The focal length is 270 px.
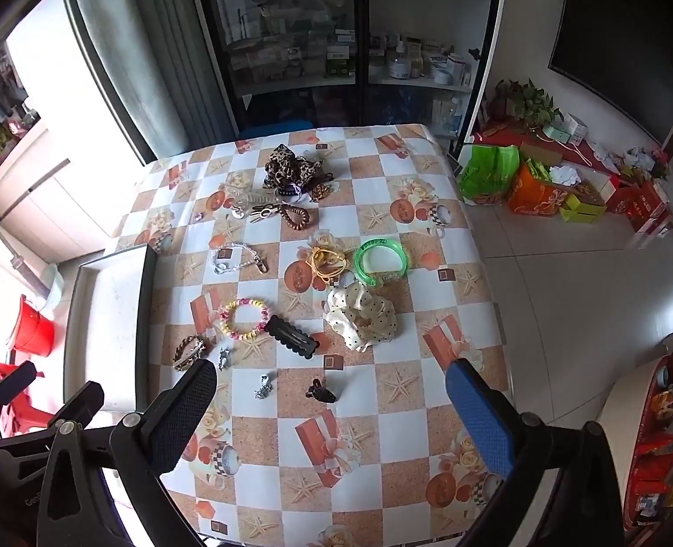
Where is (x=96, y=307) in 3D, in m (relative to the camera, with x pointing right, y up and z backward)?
(-0.470, -0.062, -0.374)

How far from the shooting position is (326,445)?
289mm

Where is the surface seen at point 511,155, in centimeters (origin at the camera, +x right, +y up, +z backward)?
(76.6, 52.0, -92.7)

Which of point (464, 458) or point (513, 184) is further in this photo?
point (513, 184)

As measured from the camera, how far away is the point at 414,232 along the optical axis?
424 mm

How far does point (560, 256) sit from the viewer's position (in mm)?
1047

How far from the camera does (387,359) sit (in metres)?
0.339

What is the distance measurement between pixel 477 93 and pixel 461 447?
44.40 inches

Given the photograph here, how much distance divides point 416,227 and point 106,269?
60.7 centimetres

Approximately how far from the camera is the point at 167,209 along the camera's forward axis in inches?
19.17

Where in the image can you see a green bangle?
(382, 261)

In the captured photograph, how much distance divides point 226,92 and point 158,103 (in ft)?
1.230

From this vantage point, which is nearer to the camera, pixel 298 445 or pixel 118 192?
pixel 298 445

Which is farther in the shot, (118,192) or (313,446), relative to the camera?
(118,192)

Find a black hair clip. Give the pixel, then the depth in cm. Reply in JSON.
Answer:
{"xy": [292, 336], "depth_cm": 35.2}

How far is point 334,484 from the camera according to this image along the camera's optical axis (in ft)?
0.863

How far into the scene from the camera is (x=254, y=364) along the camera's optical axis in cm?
34.1

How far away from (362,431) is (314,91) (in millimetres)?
1018

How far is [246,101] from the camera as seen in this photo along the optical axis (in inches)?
34.26
